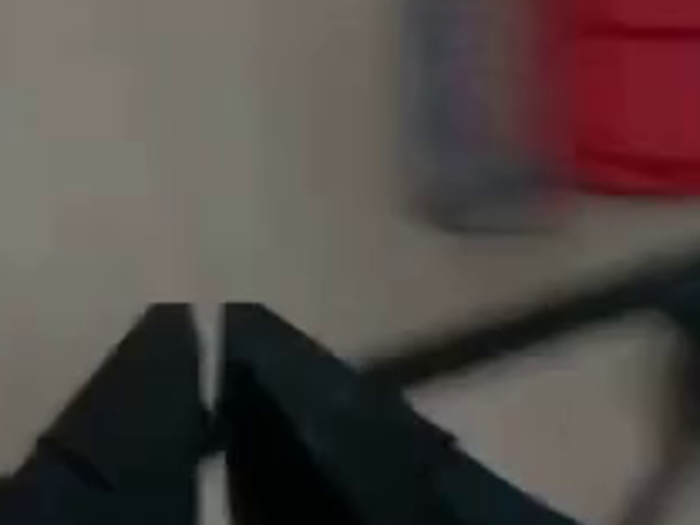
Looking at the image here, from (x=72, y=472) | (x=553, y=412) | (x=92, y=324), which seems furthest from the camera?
(x=553, y=412)

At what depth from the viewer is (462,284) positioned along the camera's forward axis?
1.404 feet

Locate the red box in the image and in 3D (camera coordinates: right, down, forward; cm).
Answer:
(664,5), at (5.4, -4.6, 20.4)

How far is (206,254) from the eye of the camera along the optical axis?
1.319 feet

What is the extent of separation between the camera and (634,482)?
1.446 ft

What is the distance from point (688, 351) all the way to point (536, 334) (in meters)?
0.059

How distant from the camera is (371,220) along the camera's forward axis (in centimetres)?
42.0

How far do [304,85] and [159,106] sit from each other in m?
0.056

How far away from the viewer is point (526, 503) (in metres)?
0.071

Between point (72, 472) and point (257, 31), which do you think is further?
point (257, 31)

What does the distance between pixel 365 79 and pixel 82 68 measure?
0.354 feet

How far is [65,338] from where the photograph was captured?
0.386 meters

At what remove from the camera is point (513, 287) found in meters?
0.434

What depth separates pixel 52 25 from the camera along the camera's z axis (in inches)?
15.39

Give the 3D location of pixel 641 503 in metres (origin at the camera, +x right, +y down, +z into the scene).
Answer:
(0.102, 0.087, 0.441)

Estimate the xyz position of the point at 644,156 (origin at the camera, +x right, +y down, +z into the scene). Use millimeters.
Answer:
(49, -19, 201)

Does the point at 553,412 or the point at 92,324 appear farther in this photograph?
the point at 553,412
